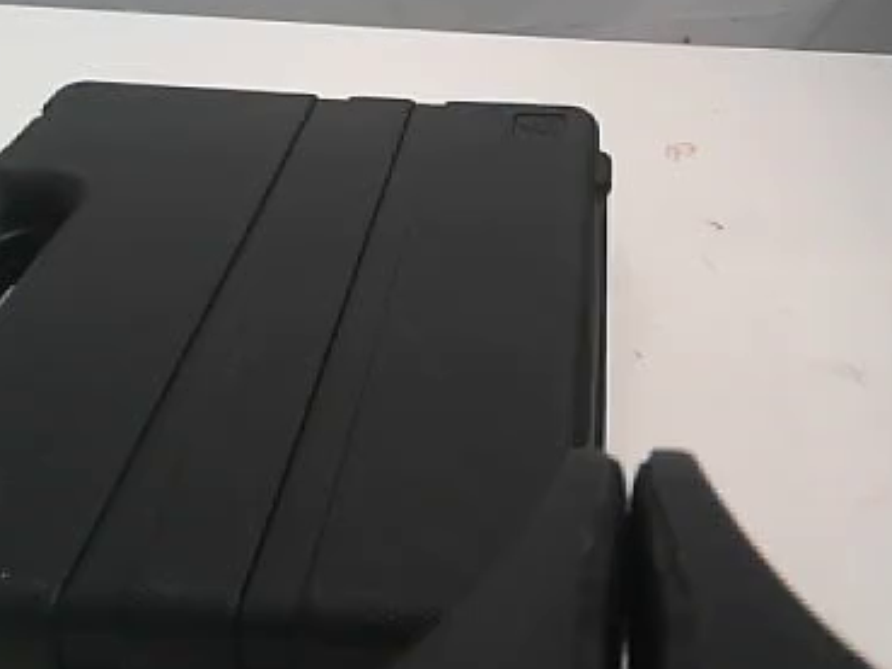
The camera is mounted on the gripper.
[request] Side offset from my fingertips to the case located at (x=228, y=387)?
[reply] 0.103 m left
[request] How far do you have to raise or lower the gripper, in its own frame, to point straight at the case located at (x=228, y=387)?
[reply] 0.070 m down
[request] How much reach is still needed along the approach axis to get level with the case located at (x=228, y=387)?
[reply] 0.191 m
